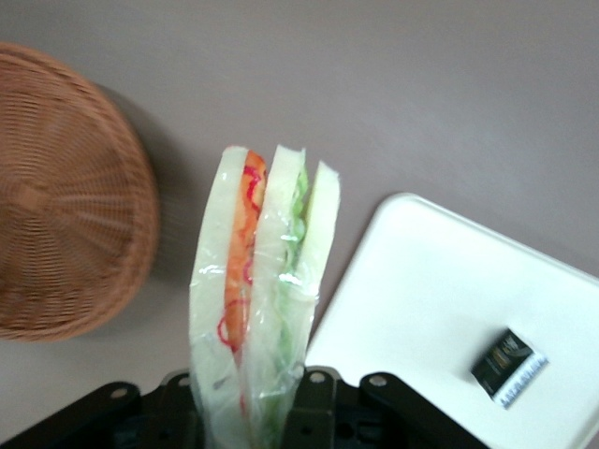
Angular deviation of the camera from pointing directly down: 12°
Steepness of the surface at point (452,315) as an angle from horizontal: 1°
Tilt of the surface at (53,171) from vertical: 87°
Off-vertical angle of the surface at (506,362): 6°
